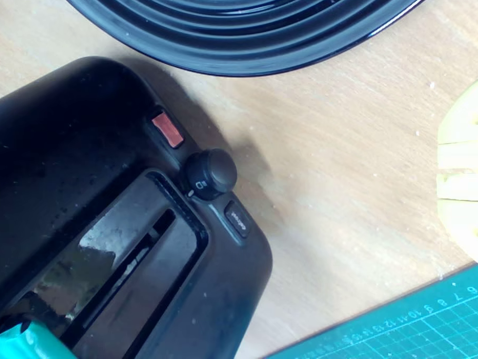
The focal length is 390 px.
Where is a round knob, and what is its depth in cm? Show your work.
Position in the image: (210, 165)
Edges: (188, 183), (233, 162)
Apparent size = √((233 - 188)² + (183 - 162)²) = 50 px
Physical size ≈ 3.7 cm
Depth = focal length · physical size / apparent size = 390 · 3.7 / 50 = 28.9 cm
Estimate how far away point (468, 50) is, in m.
0.222
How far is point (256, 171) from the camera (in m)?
0.341
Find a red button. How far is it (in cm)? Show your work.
Position in the image: (163, 122)
Edges: (157, 116), (179, 144)
Apparent size = √((179 - 157)² + (144 - 116)²) = 36 px
Physical size ≈ 2.6 cm
Depth = focal length · physical size / apparent size = 390 · 2.6 / 36 = 28.2 cm
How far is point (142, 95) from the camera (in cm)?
28.4
